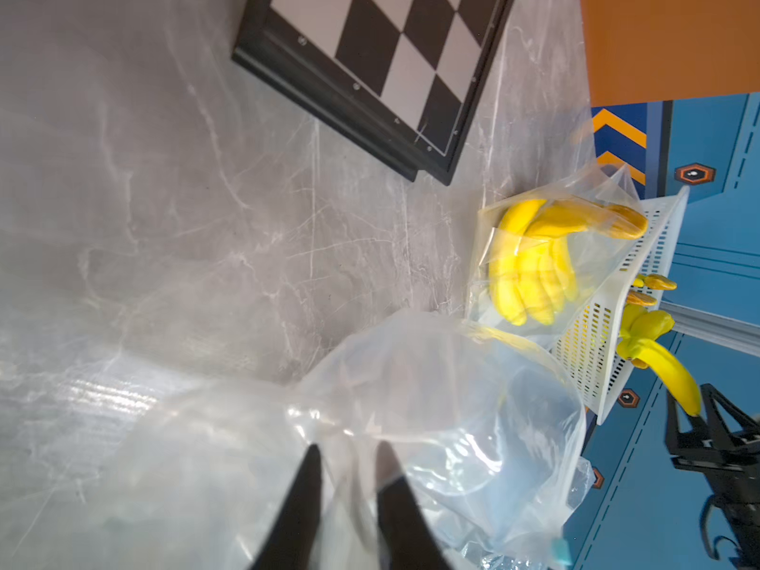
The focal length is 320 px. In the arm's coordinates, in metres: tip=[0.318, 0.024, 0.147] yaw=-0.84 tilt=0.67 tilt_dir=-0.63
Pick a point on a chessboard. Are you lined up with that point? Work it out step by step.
Chessboard: pixel (384, 66)
Where the gripper would land if lowered vertically: (216, 307)
Offset right in the picture: about 0.096 m
Offset up in the picture: about 0.125 m
Picture right, in the arm's axes = (cos(yaw), sin(yaw)) = (cos(-0.84), sin(-0.84)) = (0.667, -0.745)
Picture up, in the arm's axes = (-sin(yaw), cos(yaw)) = (0.745, 0.667)
Move = offset right * picture right + offset up * picture up = 0.096 * (0.667, -0.745) + 0.125 * (0.745, 0.667) = (0.157, 0.012) m
Target = tip + move = (0.318, 0.024) + (0.157, 0.012) = (0.475, 0.036) m
Length of the move = sqrt(0.157^2 + 0.012^2) = 0.157 m
Lined up (within 0.02 m)? 0.157 >= 0.02, so no
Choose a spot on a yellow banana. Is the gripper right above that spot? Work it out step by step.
Yellow banana: pixel (521, 212)
Where the gripper would land if lowered vertically: (216, 307)
Offset right in the picture: about 0.323 m
Offset up in the picture: about 0.026 m
Picture right, in the arm's axes = (cos(yaw), sin(yaw)) = (cos(-0.84), sin(-0.84)) = (0.667, -0.745)
Picture up, in the arm's axes = (-sin(yaw), cos(yaw)) = (0.745, 0.667)
Move = offset right * picture right + offset up * picture up = 0.323 * (0.667, -0.745) + 0.026 * (0.745, 0.667) = (0.235, -0.223) m
Target = tip + move = (0.318, 0.024) + (0.235, -0.223) = (0.553, -0.199) m
Length of the move = sqrt(0.235^2 + (-0.223)^2) = 0.324 m
Lined up (within 0.02 m)? 0.324 >= 0.02, so no
